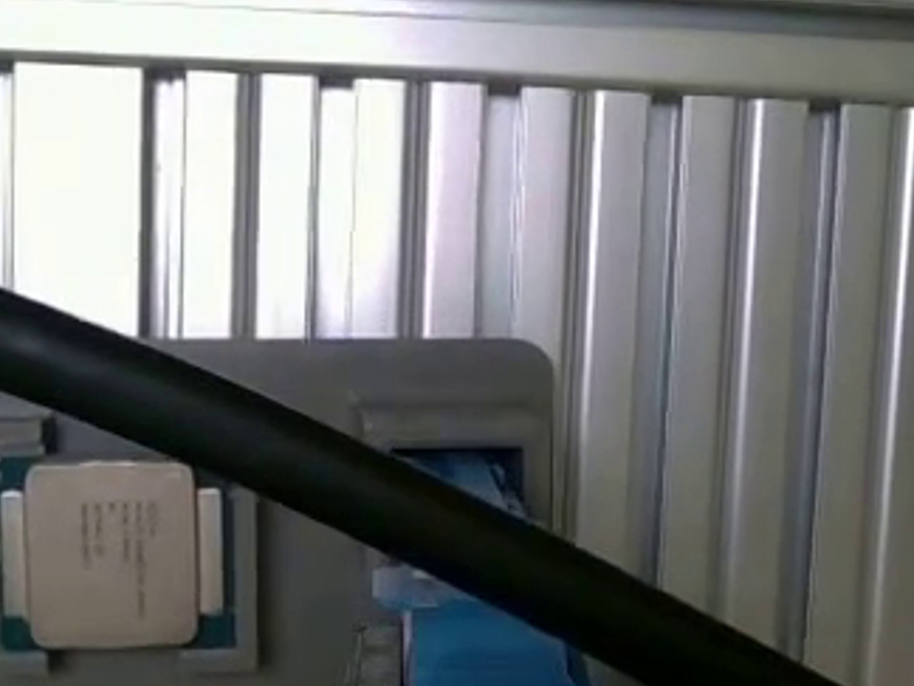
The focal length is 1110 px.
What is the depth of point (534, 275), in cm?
27.0
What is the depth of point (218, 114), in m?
0.26
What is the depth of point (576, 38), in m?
0.27
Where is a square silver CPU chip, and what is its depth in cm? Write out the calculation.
Position in the image: (122, 554)
Edge pixels: (111, 461), (111, 650)
Size in the image = 650 - 461 = 189 px
Real size: about 4.3 cm
Depth = focal length * real size / size in the image = 1110 * 4.3 / 189 = 25.3 cm
